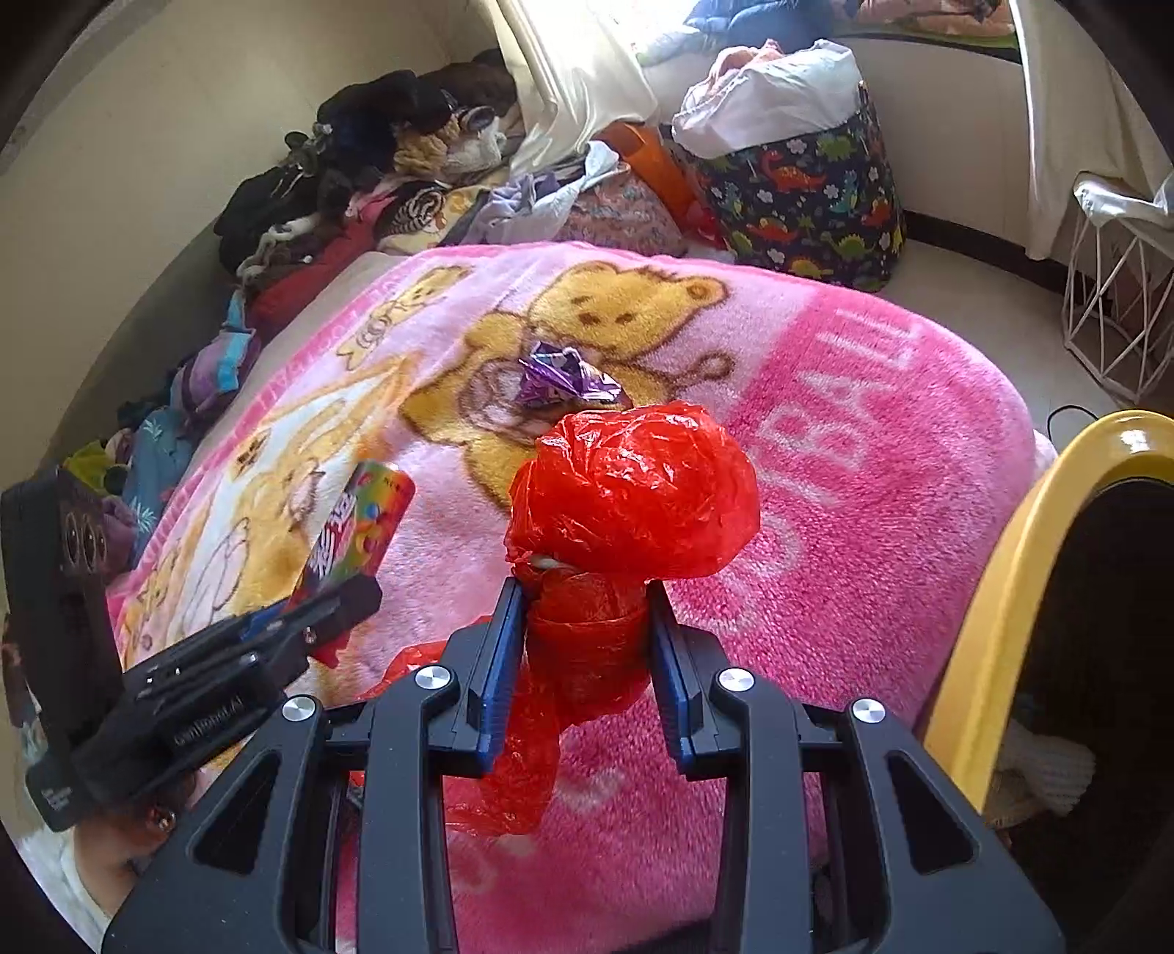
is the red plastic bag at x=642, y=492 thinner than 2.6 inches across
A. No
B. Yes
Answer:
B.
Could you estimate how far the red plastic bag at x=642, y=492 is from the camera?
A. 4 inches
B. 2 inches
C. 7 inches
Answer:
A.
